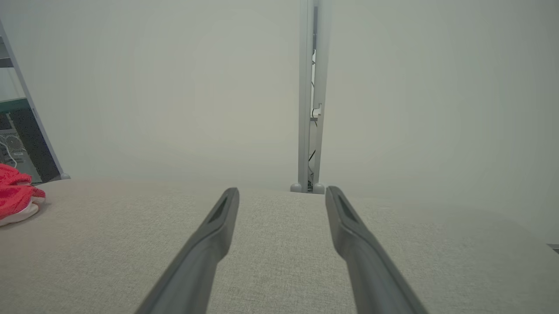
depth check: the spot at pixel x=513, y=223 vs the spot at pixel x=403, y=35, which is farther the spot at pixel x=403, y=35
What depth does the camera see the spot at pixel x=426, y=110 at? Give it in meters. about 0.591 m
With the spot at pixel x=43, y=288 as zero, what's the depth of the spot at pixel x=346, y=159? Give it in meters. about 0.462 m
How much distance separates the camera from the spot at pixel x=293, y=108? Give it in meters. about 0.648 m
For this image, is the spot at pixel x=105, y=52 less than 2 m away from the camera? (Y/N) Y
